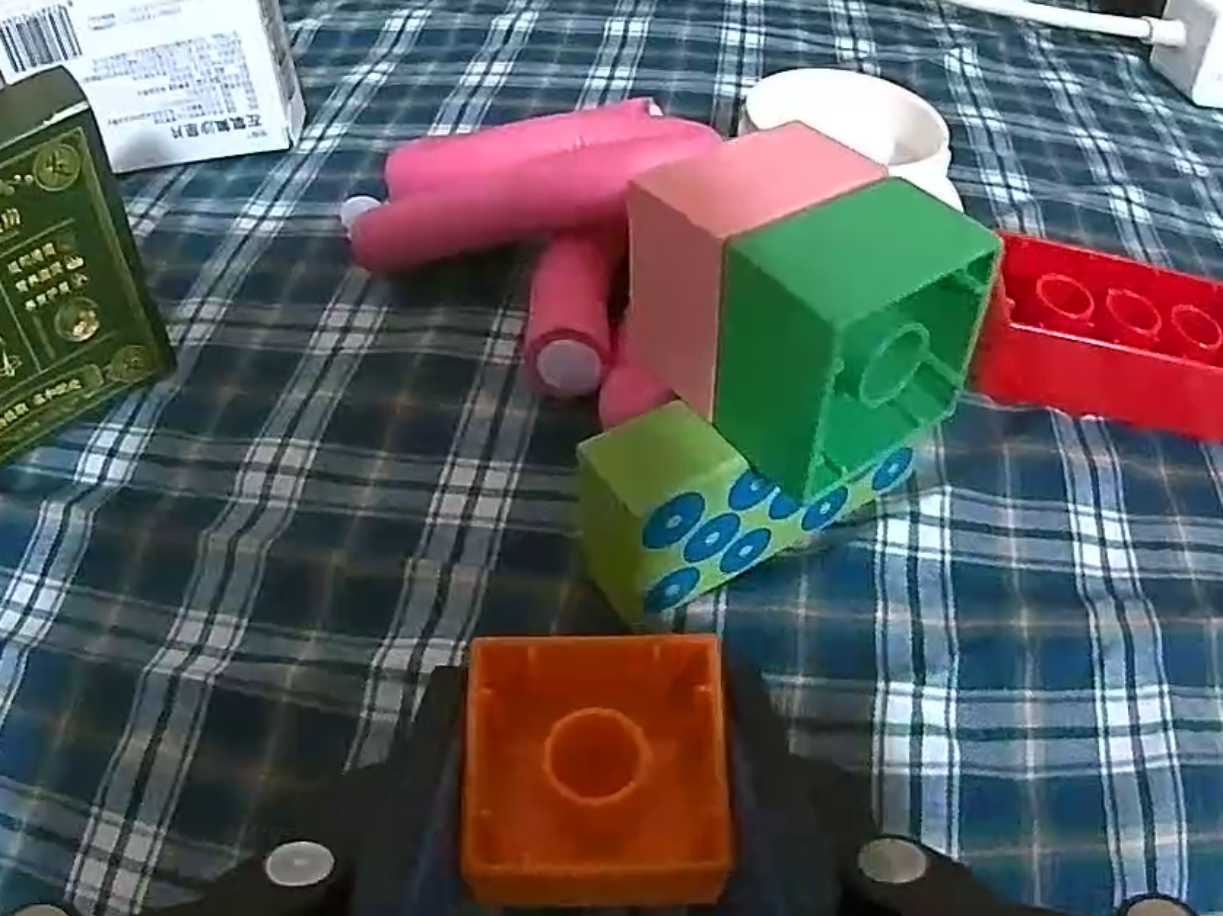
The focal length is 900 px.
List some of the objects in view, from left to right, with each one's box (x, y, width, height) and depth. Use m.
1. pink foam stick: [344, 118, 377, 155], 0.168 m
2. pink foam stick: [385, 98, 273, 99], 0.185 m
3. red toy block: [460, 634, 273, 273], 0.106 m
4. pink foam stick: [524, 219, 104, 179], 0.153 m
5. green toy block: [578, 400, 336, 226], 0.120 m
6. pink foam stick: [598, 356, 76, 73], 0.148 m
7. pink toy block: [620, 123, 266, 296], 0.107 m
8. green toy block: [712, 178, 289, 322], 0.093 m
9. white tape roll: [740, 67, 223, 143], 0.200 m

